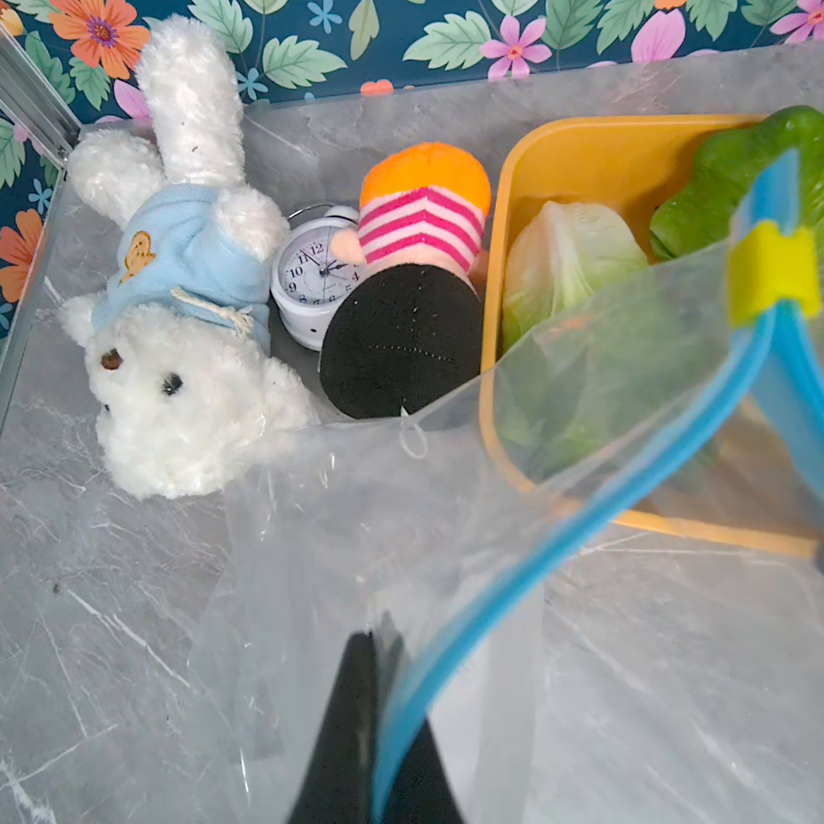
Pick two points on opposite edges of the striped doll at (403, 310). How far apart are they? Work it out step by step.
Actual size ≈ 15.9 cm
Opposite edges: (394, 415), (418, 146)
Apparent size = √((418 - 394)² + (415 - 146)²) = 270 px
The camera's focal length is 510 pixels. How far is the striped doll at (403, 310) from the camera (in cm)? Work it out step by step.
Distance from the camera = focal length · actual size / apparent size = 510 · 15.9 / 270 = 30.0 cm
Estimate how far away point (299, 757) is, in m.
0.303
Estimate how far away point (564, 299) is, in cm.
28.2
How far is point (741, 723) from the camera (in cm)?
27.8
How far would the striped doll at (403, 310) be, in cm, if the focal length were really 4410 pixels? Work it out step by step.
Distance from the camera = focal length · actual size / apparent size = 4410 · 15.9 / 270 = 259.7 cm
